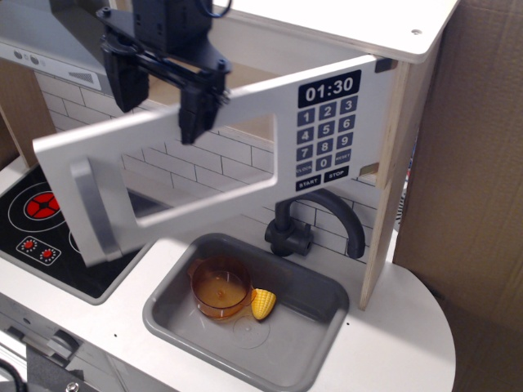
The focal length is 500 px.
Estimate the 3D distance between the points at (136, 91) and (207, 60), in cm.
8.1
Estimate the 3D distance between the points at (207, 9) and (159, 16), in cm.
4.1
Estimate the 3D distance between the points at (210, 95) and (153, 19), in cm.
5.5
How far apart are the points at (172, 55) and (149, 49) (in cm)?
1.5
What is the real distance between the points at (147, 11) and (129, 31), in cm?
3.0
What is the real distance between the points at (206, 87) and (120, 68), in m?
0.067
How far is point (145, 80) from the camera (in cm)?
36.3
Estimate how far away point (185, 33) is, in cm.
30.7
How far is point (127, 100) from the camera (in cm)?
35.6
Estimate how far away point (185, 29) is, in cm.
30.4
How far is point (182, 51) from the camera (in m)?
0.305
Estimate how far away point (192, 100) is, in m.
0.310
